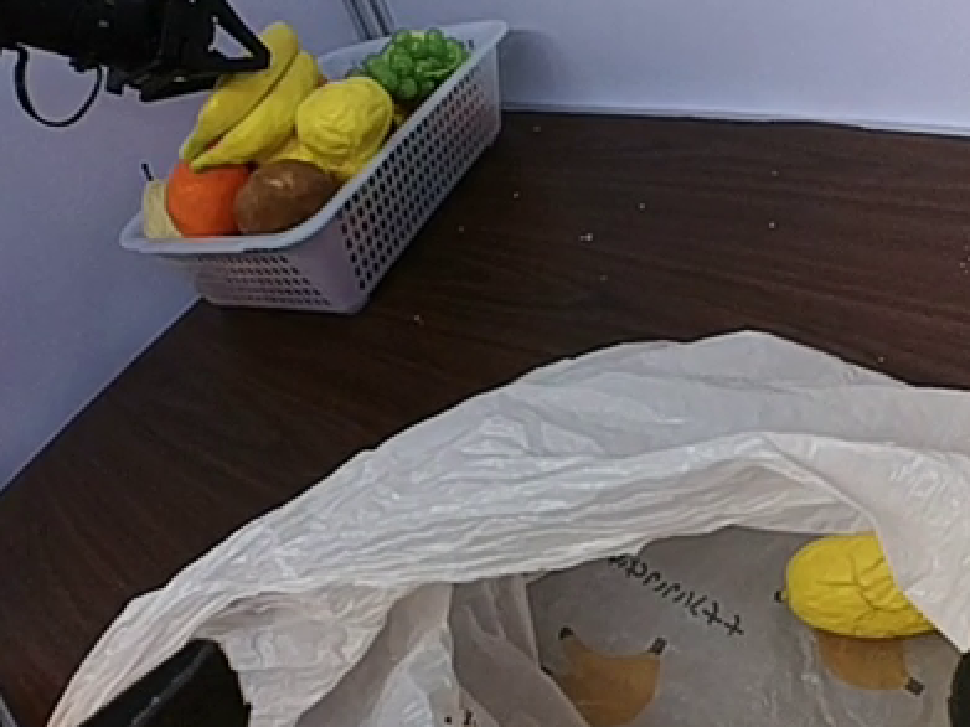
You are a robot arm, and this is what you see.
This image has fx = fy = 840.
Question: Taking horizontal pixel position as a number rising toward the right, does the yellow fruit at (346, 117) score higher than the yellow-green fruit at (842, 589)?
Answer: no

Question: If something moved straight from the lens to each object at the same pace, which trip, to the yellow-green fruit at (842, 589) or the yellow fruit at (346, 117), would be quicker?
Answer: the yellow-green fruit

Question: If the yellow-green fruit at (842, 589) is towed to the right on screen, is it being pulled toward the yellow fruit at (346, 117)?
Answer: no

